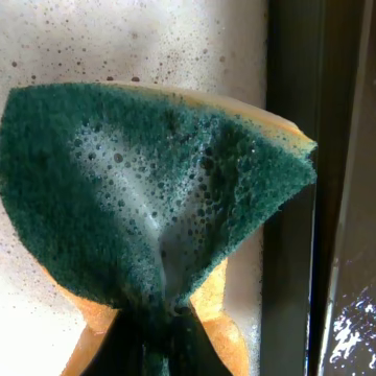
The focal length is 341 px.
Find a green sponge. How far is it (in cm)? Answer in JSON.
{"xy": [149, 198], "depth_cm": 8.2}
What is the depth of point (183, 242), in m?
0.082
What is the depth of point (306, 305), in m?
0.160
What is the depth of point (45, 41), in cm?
13.0
